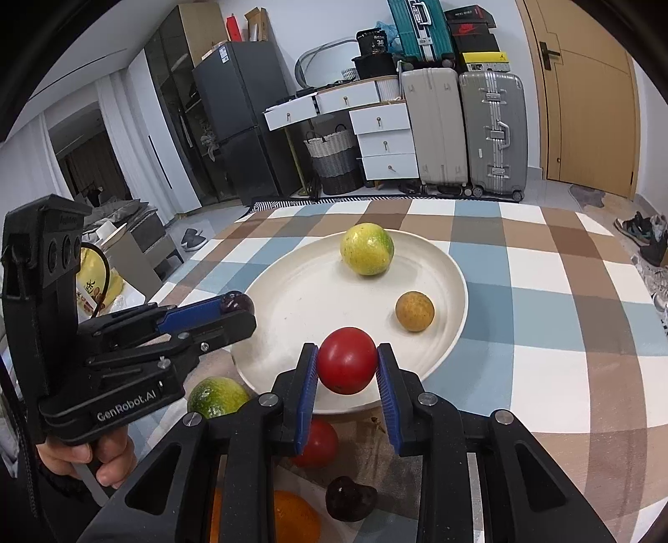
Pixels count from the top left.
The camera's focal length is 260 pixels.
### Trimming the picture strip by strip from its top, does the dark cherry at pixel x=351, y=502 survive longer than the large green fruit at pixel x=367, y=247?
Yes

### Towing the red tomato at pixel x=346, y=361 and the large green fruit at pixel x=367, y=247 away from the lens together, is the red tomato at pixel x=346, y=361 the trailing one?
Yes

### Which of the red tomato at pixel x=346, y=361 or the large green fruit at pixel x=367, y=247 survives longer if the picture is cropped upward from its bottom?
The large green fruit

